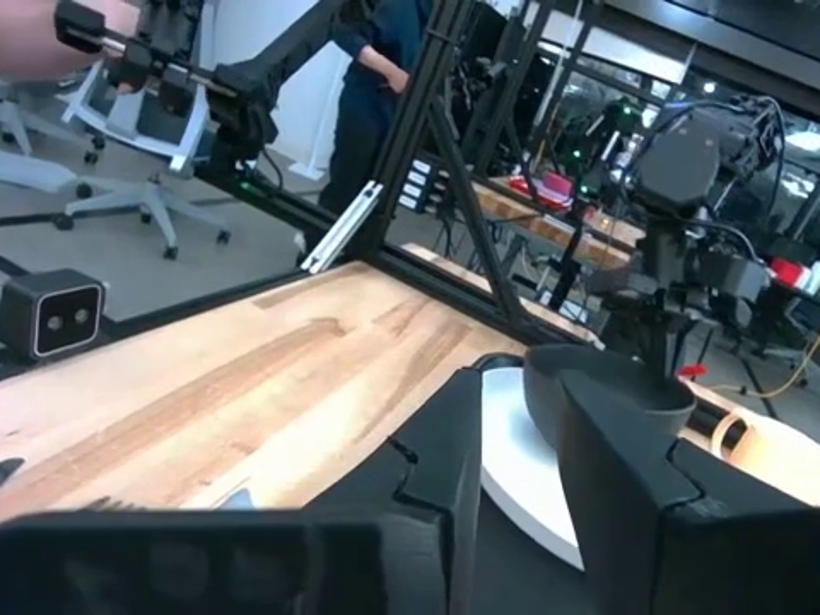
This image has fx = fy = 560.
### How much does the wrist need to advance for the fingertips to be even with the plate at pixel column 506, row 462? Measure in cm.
26.6 cm

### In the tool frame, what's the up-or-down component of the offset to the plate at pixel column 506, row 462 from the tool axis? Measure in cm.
down: 21.0 cm

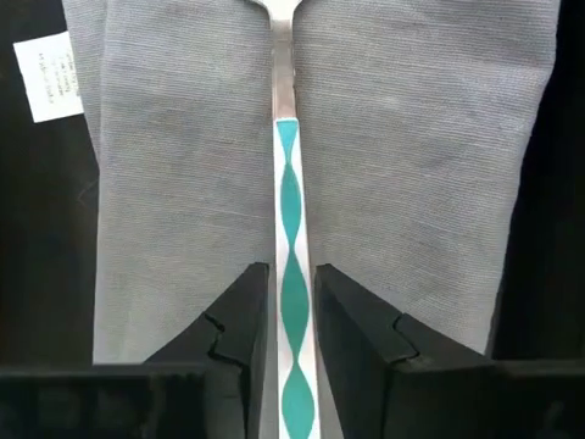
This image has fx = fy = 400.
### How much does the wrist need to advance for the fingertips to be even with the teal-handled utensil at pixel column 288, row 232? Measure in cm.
0.9 cm

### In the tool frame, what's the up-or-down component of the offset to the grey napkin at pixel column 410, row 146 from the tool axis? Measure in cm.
up: 3.6 cm

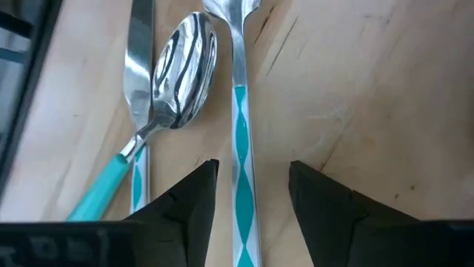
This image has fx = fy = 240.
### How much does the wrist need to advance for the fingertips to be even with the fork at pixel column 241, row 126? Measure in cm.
0.6 cm

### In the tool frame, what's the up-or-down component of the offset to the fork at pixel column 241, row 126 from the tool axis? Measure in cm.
up: 2.0 cm

